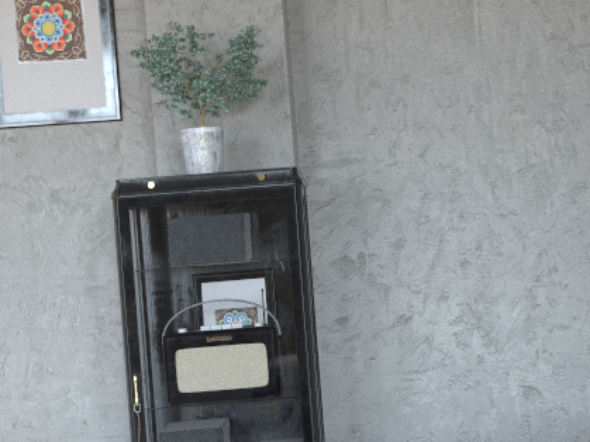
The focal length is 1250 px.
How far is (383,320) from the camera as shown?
4.43 m

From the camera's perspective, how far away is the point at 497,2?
14.4 feet

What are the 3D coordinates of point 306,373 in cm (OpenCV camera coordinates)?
(4, 47, 382)

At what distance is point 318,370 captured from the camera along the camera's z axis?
4103 millimetres

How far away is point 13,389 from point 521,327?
1803 mm

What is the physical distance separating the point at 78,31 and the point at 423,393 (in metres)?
1.76

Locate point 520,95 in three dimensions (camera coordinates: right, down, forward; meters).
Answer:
(0.80, -0.45, 4.39)

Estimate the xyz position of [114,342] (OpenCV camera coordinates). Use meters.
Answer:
(-0.63, 0.43, 4.48)

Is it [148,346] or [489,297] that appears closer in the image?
[148,346]

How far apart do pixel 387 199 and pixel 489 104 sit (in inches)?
19.5

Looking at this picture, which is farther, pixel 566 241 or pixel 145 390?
pixel 566 241

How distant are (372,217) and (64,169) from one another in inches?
43.1

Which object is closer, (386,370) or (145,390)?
(145,390)

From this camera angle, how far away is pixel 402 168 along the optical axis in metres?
4.42

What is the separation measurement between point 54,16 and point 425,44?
51.5 inches

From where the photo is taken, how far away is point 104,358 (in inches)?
177

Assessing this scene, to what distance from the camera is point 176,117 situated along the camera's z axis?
426cm

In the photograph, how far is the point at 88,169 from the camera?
4.49 meters

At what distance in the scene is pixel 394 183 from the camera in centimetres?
442

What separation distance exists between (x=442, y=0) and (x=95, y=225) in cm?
146

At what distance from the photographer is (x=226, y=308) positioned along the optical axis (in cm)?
384
